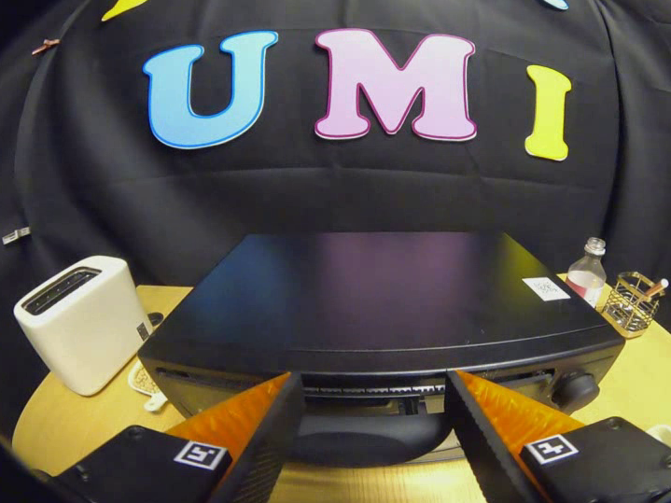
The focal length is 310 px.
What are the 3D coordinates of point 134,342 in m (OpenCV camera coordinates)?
(-0.330, 0.164, 0.396)

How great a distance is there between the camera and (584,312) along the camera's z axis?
0.16m

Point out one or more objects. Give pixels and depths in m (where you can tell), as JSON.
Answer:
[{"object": "clear bottle", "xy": [588, 273]}, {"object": "round black knob", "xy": [573, 389], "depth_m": 0.137}, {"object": "small white label", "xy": [545, 288], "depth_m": 0.199}, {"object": "gold wire basket", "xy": [631, 304]}, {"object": "white pop-up toaster", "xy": [80, 320]}, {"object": "black toaster oven", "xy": [374, 301], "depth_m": 0.204}]

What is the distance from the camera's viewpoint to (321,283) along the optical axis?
9.19 inches

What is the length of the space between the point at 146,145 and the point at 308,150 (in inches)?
15.36

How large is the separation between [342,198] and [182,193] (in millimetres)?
362

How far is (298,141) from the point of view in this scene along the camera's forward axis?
595 mm

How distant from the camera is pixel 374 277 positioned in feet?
0.78

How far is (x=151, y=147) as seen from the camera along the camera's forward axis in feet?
1.88

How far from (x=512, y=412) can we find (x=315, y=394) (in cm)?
9.8

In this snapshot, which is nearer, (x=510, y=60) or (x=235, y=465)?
(x=235, y=465)

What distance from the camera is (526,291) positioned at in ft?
0.65

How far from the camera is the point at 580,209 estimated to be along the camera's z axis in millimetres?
677

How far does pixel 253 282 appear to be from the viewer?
9.43 inches

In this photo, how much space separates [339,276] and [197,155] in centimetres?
53.4

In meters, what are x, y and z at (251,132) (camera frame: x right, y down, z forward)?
(-0.182, -0.285, 0.581)

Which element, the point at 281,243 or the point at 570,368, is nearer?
the point at 570,368

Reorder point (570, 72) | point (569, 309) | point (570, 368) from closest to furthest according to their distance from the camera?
point (570, 368), point (569, 309), point (570, 72)
